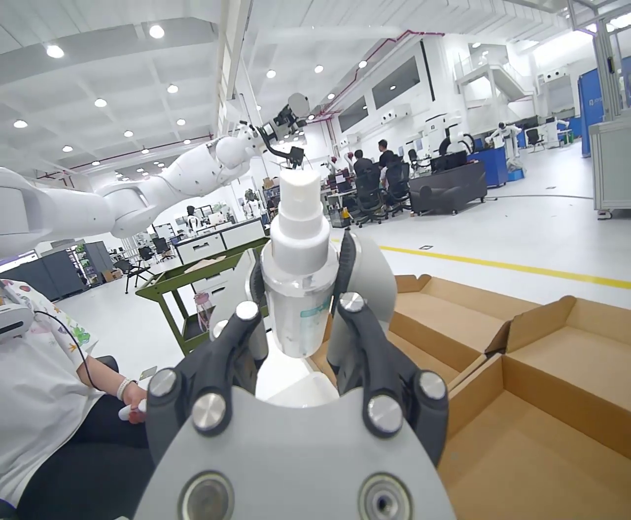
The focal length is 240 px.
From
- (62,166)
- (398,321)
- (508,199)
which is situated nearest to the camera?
(398,321)

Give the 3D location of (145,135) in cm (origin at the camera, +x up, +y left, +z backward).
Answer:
(290.6, 407.9, -581.0)

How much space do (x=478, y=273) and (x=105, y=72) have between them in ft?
18.28

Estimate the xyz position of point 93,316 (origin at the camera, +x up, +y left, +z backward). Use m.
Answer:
(-1.022, 3.243, -3.465)

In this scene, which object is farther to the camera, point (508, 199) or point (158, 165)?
point (158, 165)

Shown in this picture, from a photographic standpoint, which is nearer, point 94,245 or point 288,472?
point 288,472

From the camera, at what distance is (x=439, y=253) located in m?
2.13

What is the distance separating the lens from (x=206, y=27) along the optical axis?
10.386 ft

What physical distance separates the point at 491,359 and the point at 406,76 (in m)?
6.68

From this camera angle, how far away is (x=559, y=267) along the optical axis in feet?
4.46

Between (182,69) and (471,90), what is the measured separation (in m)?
5.58

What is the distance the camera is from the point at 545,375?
0.27 metres

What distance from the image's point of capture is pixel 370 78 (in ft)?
18.97

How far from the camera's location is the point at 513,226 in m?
2.14

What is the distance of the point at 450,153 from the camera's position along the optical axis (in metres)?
3.04

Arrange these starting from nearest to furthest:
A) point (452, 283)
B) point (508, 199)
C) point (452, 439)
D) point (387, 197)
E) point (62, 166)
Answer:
point (452, 439)
point (452, 283)
point (508, 199)
point (387, 197)
point (62, 166)

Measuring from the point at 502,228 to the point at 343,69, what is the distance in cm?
512.4

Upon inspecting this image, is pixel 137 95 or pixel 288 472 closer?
pixel 288 472

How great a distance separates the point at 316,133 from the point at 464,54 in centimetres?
349.8

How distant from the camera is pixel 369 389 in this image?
0.06 metres

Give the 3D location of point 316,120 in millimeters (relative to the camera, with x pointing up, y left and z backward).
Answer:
(3328, -248, -5984)

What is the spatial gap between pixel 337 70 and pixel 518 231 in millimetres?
5255

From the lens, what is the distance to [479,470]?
0.844ft
